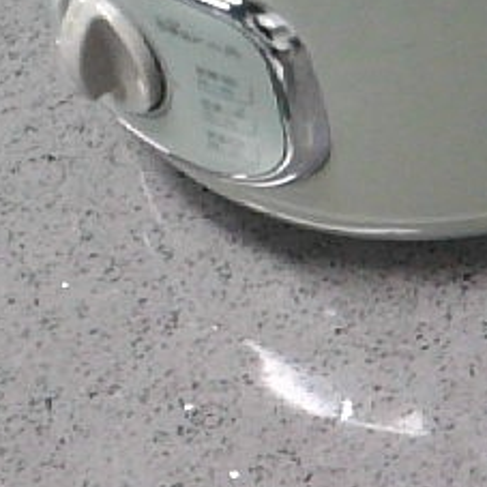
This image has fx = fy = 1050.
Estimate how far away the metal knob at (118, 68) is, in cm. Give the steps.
Physical size ≈ 3.6 cm
Edges: (63, 13), (155, 106)
Apparent size = √((155 - 63)² + (106 - 13)²) = 131 px
Distance from the camera = focal length × physical size / apparent size = 1050 × 3.6 / 131 = 28.9 cm
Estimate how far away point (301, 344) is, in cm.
34.2
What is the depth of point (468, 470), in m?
0.315
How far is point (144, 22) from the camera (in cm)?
27.4
